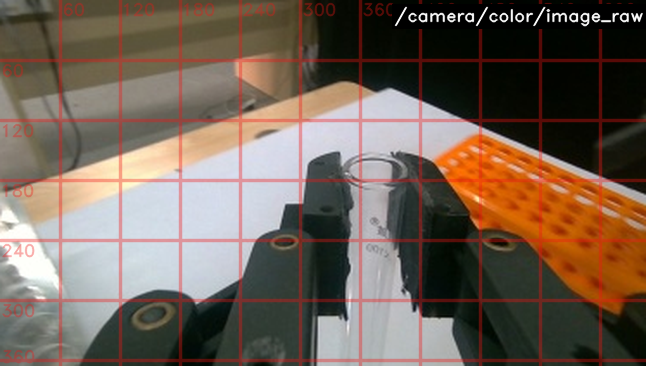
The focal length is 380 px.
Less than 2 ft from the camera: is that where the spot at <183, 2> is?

No

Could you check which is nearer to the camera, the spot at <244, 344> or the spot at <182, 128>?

The spot at <244, 344>

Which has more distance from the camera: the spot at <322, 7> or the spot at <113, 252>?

The spot at <322, 7>

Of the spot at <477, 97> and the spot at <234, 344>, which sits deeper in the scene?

The spot at <477, 97>

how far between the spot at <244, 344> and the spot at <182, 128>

6.2 ft

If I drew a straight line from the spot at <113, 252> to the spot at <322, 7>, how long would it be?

4.5 ft

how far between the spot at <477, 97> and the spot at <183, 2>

3.8 ft

